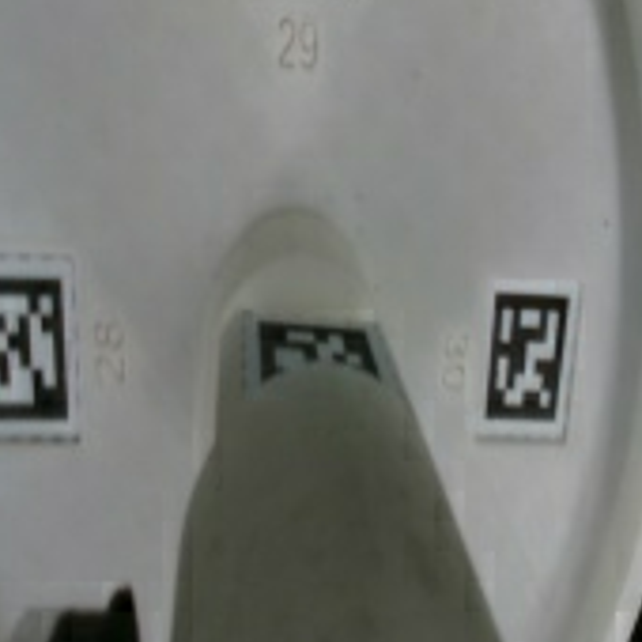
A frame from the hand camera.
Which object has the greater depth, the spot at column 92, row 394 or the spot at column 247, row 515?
The spot at column 92, row 394.
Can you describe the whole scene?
A pale grey surface with a curved raised rim on the right carries black and white square-patterned markers and faint moulded numbers. A thick grey post-like shape rises from the bottom of the view toward the middle, partly covering one of the markers. Something dark and blurry shows in the lower left corner.
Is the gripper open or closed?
The gripper's jaws can't be made out clearly enough to tell whether it is open or closed.
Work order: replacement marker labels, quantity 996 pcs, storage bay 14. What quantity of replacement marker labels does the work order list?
996 pcs
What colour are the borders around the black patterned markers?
White
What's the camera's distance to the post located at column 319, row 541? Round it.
0.06m, roughly.
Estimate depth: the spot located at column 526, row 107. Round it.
About 0.14m from the camera.
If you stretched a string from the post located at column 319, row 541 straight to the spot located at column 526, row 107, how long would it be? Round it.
About 0.11m, straight-line.
